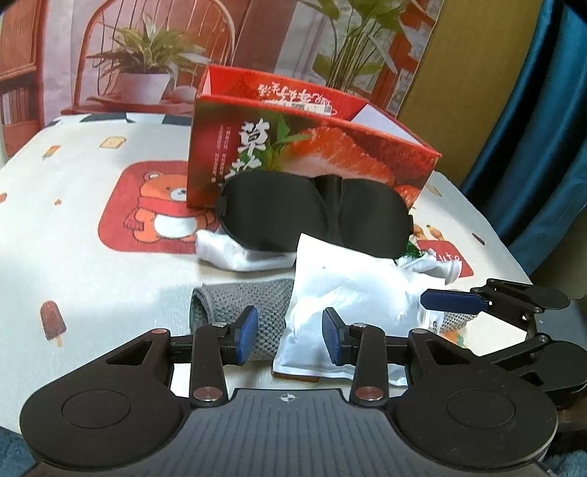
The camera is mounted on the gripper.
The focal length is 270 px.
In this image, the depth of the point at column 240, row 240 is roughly 23.7 centimeters.
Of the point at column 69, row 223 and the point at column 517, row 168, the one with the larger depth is the point at column 517, row 168.
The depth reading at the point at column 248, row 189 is 25.2 centimeters.
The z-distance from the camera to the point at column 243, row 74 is 39.1 centimeters.
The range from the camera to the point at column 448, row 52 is 55.2 centimeters.
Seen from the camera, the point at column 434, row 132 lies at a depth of 71.9 centimeters.
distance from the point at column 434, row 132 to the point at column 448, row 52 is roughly 27.3 centimeters
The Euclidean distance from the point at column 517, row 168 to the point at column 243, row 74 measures 65.3 centimeters.
